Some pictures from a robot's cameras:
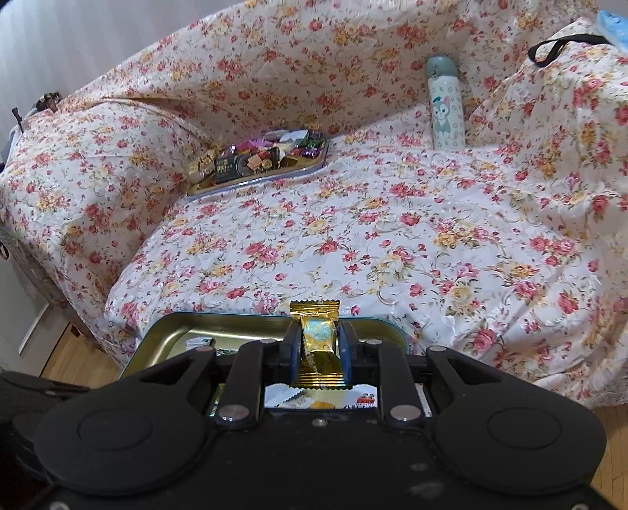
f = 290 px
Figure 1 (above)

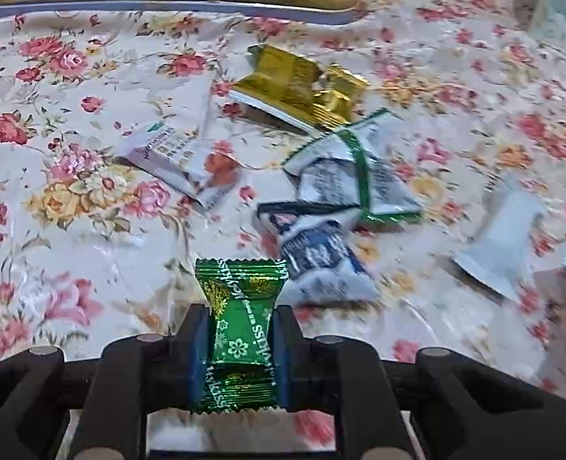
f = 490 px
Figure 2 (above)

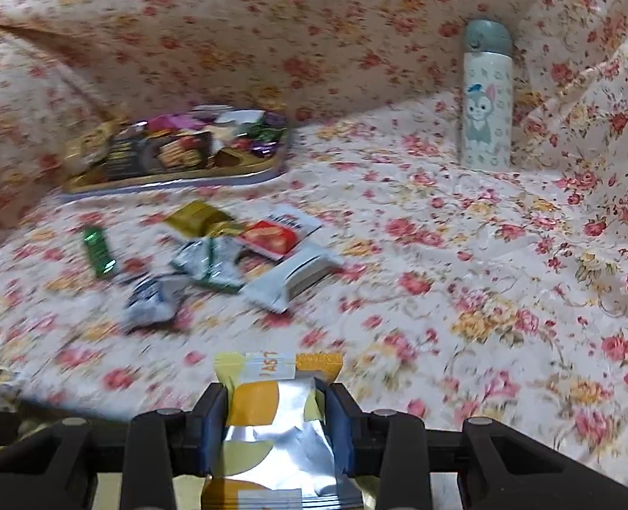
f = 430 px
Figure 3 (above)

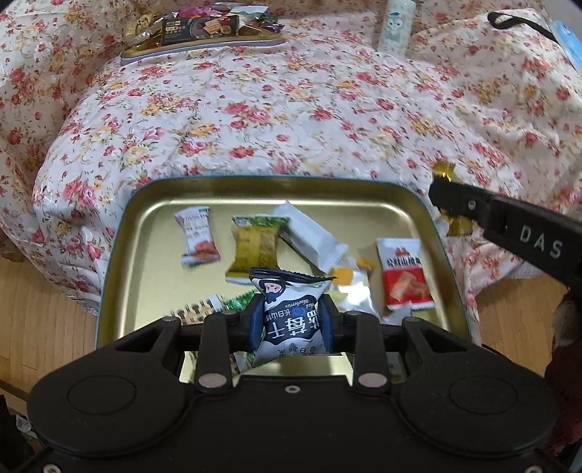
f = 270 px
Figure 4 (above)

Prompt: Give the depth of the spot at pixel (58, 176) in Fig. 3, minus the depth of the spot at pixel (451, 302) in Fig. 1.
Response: 31.3cm

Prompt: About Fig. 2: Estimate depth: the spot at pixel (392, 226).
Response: 26.8cm

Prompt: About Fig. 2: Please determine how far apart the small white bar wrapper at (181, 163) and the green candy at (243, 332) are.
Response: 12.8cm

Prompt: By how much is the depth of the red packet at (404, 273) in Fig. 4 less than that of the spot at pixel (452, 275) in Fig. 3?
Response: 10.6cm

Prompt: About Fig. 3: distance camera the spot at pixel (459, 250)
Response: 37.2cm

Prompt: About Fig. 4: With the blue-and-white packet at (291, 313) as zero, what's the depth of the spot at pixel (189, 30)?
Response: 21.4cm

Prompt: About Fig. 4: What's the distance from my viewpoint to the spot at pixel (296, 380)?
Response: 6.2cm

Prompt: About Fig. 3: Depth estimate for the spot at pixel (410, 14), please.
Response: 48.9cm

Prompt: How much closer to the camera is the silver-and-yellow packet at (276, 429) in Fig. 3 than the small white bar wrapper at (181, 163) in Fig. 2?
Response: 12.6cm

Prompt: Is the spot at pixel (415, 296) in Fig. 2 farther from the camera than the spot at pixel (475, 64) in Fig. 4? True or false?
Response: false

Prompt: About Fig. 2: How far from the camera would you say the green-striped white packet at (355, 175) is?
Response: 24.9cm

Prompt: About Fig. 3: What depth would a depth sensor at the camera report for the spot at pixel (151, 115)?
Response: 65.8cm

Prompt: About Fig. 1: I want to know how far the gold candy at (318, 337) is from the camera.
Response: 13.6cm

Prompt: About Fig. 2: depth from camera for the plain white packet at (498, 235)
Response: 25.2cm

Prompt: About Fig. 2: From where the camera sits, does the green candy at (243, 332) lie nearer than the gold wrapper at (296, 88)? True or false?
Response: true

